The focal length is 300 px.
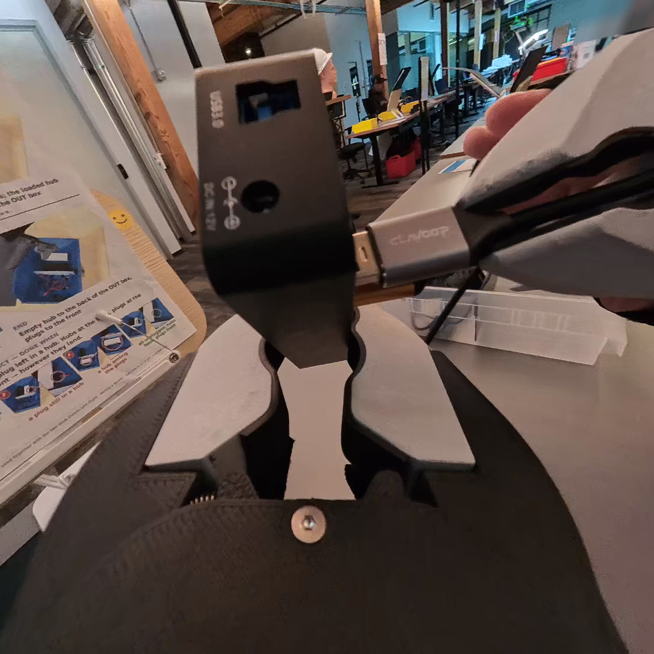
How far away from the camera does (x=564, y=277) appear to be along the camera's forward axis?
72 millimetres

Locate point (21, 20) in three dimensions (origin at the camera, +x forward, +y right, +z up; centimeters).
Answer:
(246.3, -272.5, 272.4)

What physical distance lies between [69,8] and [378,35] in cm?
440.0

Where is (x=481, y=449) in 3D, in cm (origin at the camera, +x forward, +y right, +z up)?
(6.7, 3.4, -2.7)

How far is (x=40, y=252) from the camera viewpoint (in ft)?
0.962

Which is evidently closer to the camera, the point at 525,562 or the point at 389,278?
the point at 525,562

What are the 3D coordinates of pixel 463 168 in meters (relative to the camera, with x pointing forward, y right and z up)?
(1.386, 0.634, 0.745)

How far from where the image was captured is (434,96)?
14.953ft

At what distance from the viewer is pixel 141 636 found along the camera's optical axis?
0.130ft

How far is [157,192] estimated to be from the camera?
4023mm

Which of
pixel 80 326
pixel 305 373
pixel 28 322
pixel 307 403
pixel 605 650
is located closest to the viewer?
pixel 605 650

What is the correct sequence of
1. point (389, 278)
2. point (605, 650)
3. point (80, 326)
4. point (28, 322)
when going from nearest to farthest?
point (605, 650)
point (389, 278)
point (28, 322)
point (80, 326)

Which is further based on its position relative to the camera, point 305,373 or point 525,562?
point 305,373

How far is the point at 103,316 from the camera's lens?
1.068ft

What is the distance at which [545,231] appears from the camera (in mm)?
68

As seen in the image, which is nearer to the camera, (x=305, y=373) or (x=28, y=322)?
(x=28, y=322)

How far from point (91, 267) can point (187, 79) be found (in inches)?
224.68

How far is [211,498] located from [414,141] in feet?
17.557

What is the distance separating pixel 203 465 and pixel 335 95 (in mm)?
5896

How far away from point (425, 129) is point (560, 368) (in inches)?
171.84

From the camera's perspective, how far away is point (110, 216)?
0.347 metres

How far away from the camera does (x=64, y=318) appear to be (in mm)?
304

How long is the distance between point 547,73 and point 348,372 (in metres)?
3.585
